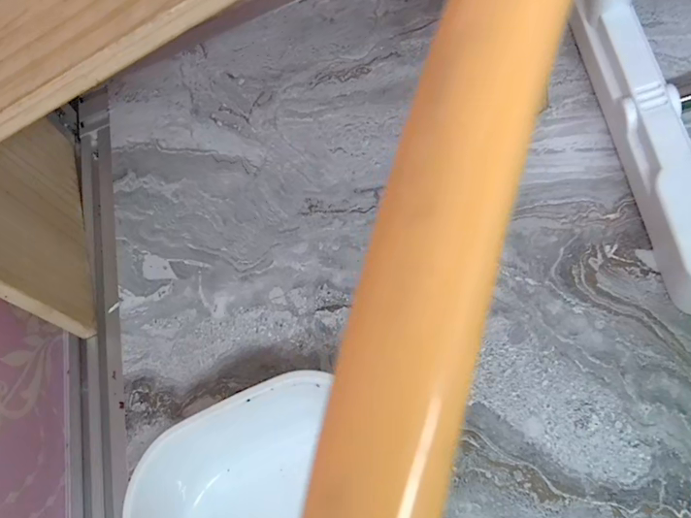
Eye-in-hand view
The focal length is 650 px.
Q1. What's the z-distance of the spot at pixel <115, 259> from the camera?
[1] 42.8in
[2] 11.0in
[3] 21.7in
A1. [3]

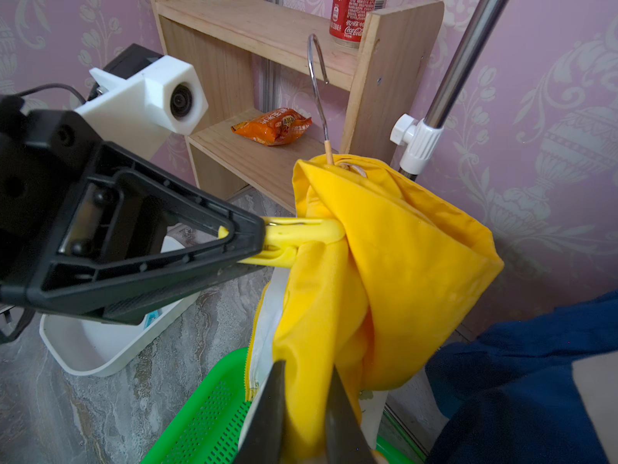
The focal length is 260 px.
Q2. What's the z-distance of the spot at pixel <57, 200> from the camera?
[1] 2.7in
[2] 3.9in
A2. [2]

